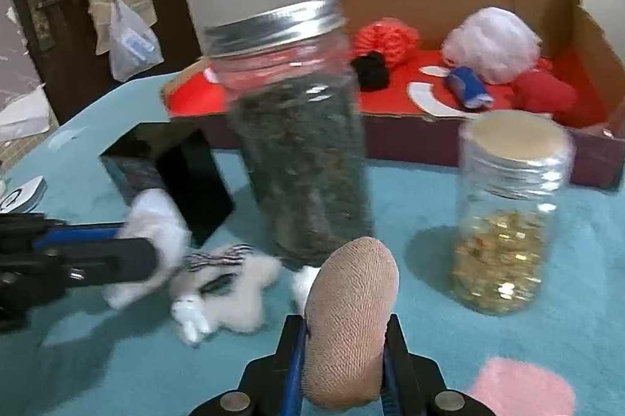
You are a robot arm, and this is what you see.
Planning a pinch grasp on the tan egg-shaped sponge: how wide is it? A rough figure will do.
23 millimeters

